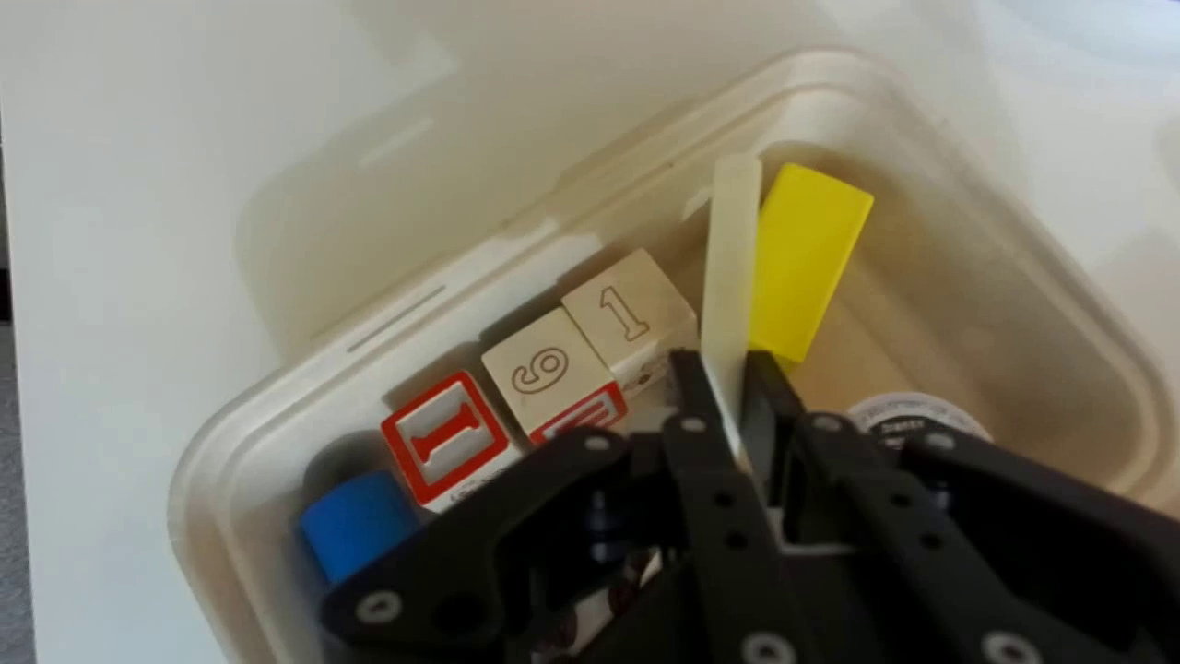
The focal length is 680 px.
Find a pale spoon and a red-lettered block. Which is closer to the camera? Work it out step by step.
Pale spoon: at (732, 262), depth ≈ 16.1 cm
Red-lettered block: at (451, 442), depth ≈ 18.8 cm
Depths: 16.1 < 18.8
Closer: pale spoon
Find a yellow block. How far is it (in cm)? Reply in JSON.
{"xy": [810, 259], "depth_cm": 19.1}
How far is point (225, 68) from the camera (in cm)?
27.5
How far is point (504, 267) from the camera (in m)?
0.176
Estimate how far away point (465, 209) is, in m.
0.253
